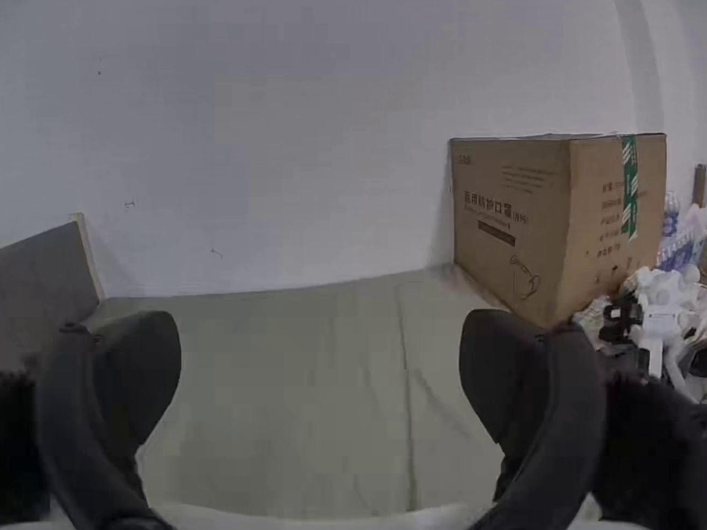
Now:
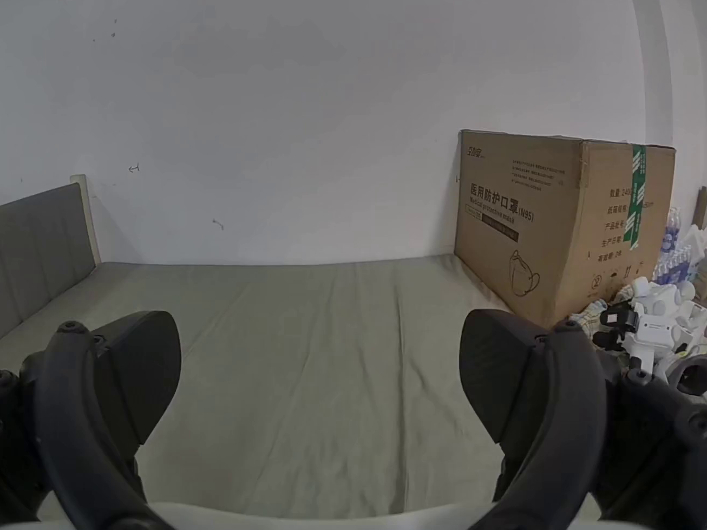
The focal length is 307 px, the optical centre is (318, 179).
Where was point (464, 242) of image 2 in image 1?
[463, 250]
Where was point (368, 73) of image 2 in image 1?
[352, 91]
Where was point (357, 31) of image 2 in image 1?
[338, 50]
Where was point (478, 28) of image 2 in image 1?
[458, 36]
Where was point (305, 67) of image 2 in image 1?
[289, 91]
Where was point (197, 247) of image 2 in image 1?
[198, 277]
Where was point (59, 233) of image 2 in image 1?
[61, 271]
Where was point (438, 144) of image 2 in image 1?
[428, 155]
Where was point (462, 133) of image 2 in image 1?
[451, 142]
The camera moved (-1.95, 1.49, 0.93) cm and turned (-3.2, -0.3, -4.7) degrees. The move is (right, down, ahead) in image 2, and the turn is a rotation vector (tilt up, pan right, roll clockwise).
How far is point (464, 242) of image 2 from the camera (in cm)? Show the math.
Match in image 1: (463, 250)
Lens distortion: too large to triangulate
Depth by eye ≈ 106.7 cm
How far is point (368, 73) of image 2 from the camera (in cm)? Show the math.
Match in image 1: (352, 91)
Lens distortion: small
Without the rotation = (352, 91) rotated by (3.2, 0.3, 4.7) degrees = (362, 75)
Parallax in x = 362 - 368 = -6 px, too small to triangulate
Depth by eye ≈ 102.9 cm
